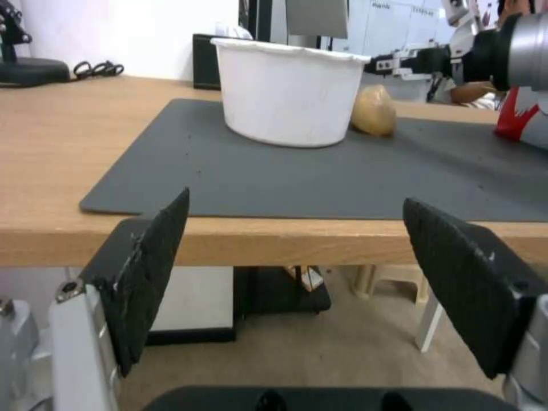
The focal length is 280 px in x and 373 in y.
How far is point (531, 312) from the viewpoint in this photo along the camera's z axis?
0.074 meters

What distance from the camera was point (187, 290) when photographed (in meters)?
1.038

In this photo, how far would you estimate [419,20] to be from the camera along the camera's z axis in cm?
280.4

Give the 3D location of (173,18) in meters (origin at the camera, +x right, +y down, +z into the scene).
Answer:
(-0.265, -0.375, 0.740)

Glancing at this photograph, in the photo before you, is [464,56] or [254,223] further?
[464,56]

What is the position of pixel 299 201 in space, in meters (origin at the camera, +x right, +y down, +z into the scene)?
(0.025, -0.003, 0.260)

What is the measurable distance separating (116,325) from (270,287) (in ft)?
4.115

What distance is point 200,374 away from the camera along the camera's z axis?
999mm

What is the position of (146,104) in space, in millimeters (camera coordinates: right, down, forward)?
(-230, -137, 504)

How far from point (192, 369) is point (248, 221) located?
3.075 feet

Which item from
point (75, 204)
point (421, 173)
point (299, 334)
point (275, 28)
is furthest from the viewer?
point (275, 28)

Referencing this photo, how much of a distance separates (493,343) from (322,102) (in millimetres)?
298

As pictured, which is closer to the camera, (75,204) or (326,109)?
(75,204)

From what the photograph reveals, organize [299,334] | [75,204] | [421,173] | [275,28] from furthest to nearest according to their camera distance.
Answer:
[275,28], [299,334], [421,173], [75,204]

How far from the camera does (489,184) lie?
0.337m

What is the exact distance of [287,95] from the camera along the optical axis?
1.106 feet

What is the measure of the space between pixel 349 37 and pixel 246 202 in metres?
2.888

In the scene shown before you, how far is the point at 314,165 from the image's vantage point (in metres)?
0.329

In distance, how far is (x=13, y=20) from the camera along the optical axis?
55.3cm

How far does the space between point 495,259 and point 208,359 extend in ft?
3.609

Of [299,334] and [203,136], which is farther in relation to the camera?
[299,334]

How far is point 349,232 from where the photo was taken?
0.768ft

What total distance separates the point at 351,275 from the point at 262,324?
588 millimetres
